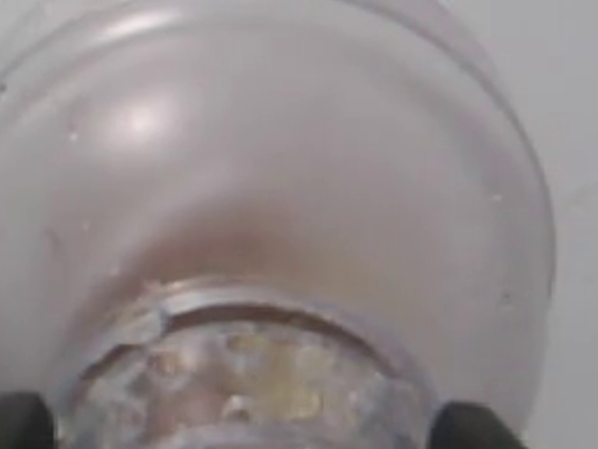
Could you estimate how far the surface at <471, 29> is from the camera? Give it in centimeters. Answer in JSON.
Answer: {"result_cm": 39.5}
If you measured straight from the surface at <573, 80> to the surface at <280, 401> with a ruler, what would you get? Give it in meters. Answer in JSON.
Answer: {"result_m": 0.305}
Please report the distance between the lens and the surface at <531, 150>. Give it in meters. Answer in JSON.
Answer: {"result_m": 0.383}
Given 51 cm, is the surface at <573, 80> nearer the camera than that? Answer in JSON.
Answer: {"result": true}
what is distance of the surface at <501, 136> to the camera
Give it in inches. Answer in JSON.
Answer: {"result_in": 14.9}
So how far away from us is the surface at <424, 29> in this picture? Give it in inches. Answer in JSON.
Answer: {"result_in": 15.3}
